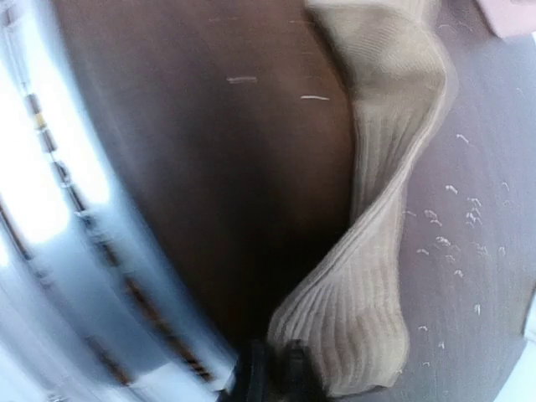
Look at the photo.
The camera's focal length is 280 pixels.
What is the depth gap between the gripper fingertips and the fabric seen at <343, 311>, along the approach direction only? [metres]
0.017 m.

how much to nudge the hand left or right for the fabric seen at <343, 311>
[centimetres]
2.7 cm to the right.

